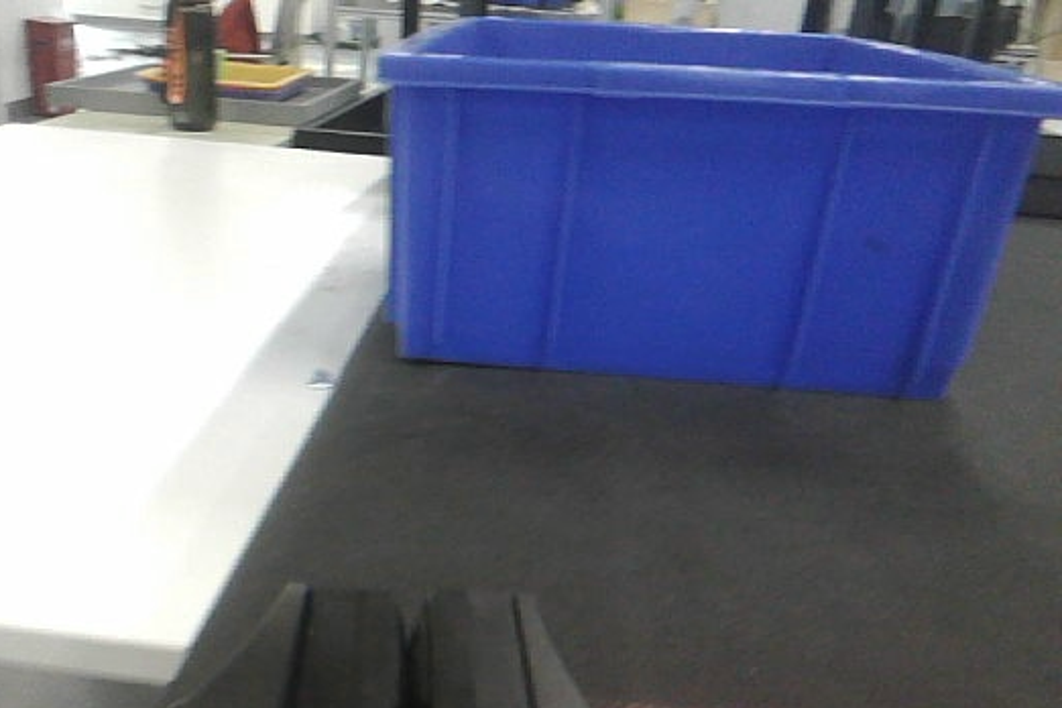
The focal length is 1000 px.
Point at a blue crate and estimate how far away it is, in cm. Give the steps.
Pixel: (696, 204)
Endpoints: (390, 180), (1007, 227)
Span in the image = √((1007 - 390)² + (227 - 180)²) = 619 px
Physical span ≈ 31.9 cm
Distance = focal length × physical span / span in the image = 1000 × 31.9 / 619 = 51.5 cm
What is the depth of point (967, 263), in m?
0.526
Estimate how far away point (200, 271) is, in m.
0.864
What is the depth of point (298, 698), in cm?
9.5
